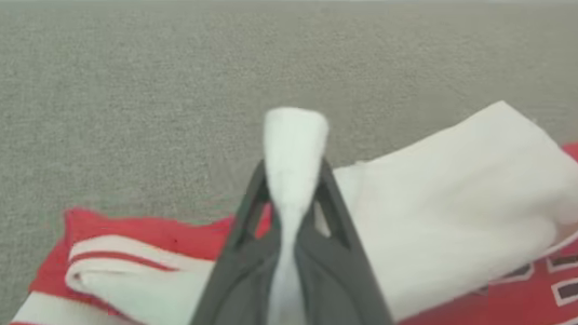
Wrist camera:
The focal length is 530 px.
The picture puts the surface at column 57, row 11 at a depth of 33 cm.
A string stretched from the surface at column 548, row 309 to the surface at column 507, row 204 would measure 7 cm.
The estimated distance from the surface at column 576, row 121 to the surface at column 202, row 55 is 22 cm.
